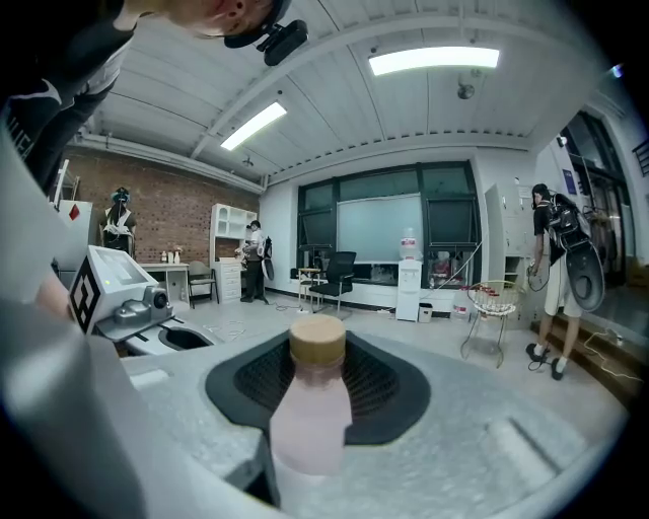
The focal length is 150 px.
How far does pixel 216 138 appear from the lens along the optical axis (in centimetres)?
181.2

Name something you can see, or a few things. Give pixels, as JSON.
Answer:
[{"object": "bottle", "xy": [308, 406]}]

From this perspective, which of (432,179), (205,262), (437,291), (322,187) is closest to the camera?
(437,291)

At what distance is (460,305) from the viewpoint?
1.532m

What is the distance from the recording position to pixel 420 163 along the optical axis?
2213mm

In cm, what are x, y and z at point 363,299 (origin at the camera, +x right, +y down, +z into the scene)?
(66.4, 72.2, 242.6)

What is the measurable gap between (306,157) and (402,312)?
3169 millimetres

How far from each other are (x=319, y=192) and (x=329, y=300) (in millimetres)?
2300

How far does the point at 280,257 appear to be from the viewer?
3.308m

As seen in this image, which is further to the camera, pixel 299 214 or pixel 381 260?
pixel 299 214

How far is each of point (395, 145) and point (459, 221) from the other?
161.7 cm

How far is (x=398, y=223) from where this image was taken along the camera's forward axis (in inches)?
97.92

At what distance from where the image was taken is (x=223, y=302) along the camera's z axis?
235.4 cm

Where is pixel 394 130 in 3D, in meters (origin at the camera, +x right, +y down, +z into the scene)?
(1.103, -1.930, 1.842)

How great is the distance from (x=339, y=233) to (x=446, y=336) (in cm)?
239.3

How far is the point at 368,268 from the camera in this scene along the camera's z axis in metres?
2.715

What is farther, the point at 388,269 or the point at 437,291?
the point at 388,269

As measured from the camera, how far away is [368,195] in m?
2.759
